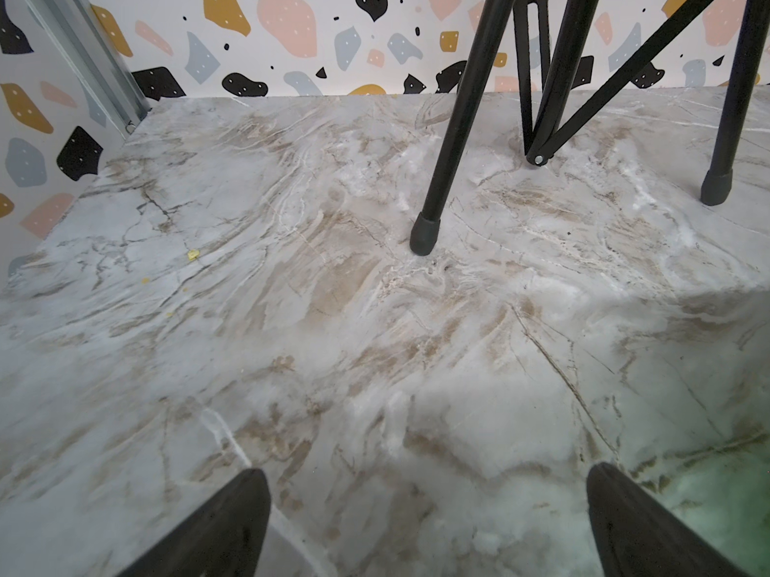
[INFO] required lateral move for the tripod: right
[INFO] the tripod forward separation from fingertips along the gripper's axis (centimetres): 22.0
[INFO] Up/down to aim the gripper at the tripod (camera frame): up
